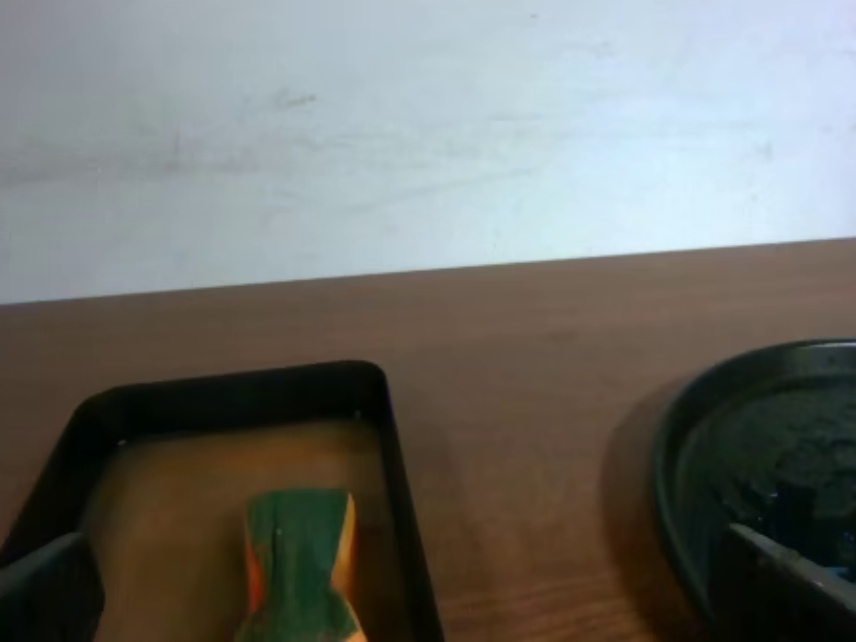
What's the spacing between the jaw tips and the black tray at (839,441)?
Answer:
The gap is 14.9 in.
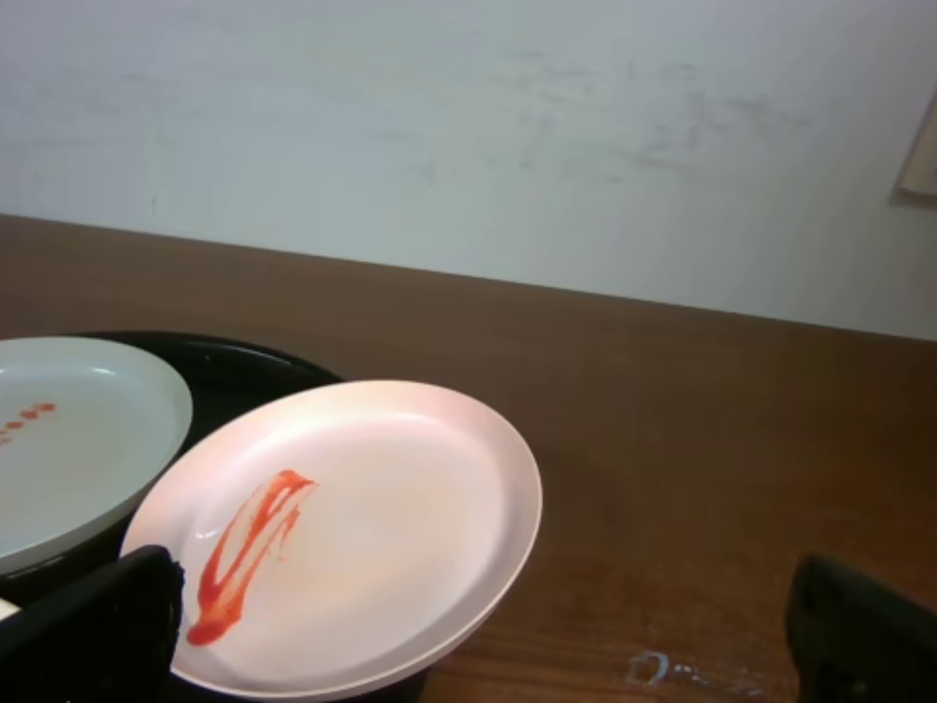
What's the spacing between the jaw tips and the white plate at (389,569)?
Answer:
The gap is 7.9 in.
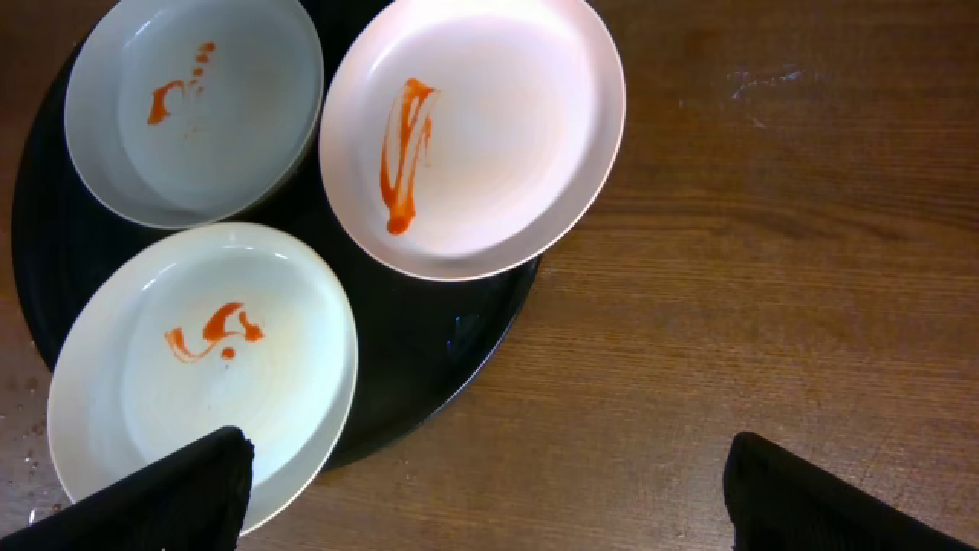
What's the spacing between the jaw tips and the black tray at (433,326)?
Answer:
The gap is 8.3 in.
